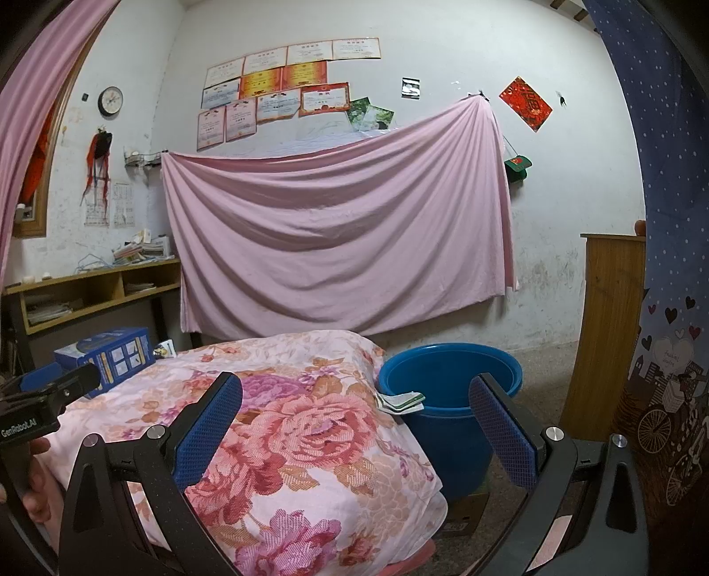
Camera-to-point [282, 104] range (meters)? Roughly is fine. Looks like 1.18 metres.
what depth is point [249, 438] at
Report lengths in meters. Roughly is fine. 0.22 metres, roughly.
Between point [399, 216] and point [516, 474], which is at greater depth? Point [399, 216].
between point [535, 303] and point [146, 279] which is further from camera Probably point [535, 303].
